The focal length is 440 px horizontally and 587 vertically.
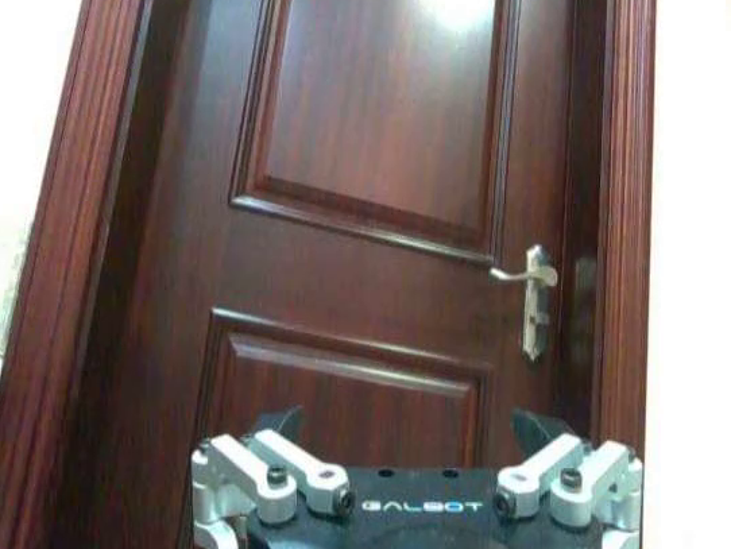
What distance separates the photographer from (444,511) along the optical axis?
14.3 centimetres

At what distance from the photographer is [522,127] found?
2.566 ft

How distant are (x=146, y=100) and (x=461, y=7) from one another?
0.540m

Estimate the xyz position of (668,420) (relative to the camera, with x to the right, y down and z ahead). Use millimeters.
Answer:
(456, 165, 642)

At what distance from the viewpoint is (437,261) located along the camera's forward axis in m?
0.727

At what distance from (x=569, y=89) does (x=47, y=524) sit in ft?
3.022

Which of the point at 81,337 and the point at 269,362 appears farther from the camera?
the point at 269,362

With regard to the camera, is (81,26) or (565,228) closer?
(81,26)

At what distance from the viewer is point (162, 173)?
684mm

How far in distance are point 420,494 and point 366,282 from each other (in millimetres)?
560

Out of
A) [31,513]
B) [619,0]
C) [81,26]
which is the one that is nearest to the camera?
[31,513]

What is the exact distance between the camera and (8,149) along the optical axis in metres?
0.559

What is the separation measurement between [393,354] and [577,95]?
0.485 m

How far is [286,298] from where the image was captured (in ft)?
2.257

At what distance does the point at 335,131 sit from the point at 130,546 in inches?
21.49

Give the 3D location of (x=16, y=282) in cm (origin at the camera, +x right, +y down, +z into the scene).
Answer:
(-41.2, 0.7, 54.0)

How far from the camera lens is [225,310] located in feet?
2.215

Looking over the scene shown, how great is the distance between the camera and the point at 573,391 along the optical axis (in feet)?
2.258

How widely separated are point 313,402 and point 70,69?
0.464 m

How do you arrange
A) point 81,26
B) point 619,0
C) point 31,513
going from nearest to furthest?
point 31,513, point 81,26, point 619,0

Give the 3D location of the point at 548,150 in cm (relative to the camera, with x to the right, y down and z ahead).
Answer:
(33.0, -16.8, 78.2)

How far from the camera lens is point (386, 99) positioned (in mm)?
752

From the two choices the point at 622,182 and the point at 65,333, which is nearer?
the point at 65,333
